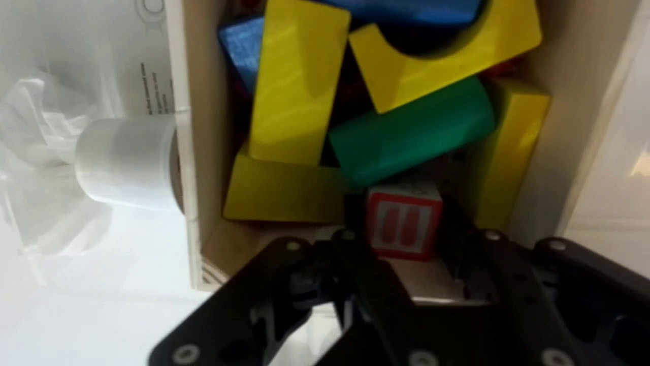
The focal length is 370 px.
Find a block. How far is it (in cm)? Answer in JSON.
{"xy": [305, 24], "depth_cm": 12.8}
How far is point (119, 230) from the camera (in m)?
0.214
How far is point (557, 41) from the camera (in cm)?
13.7
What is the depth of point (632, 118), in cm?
18.2
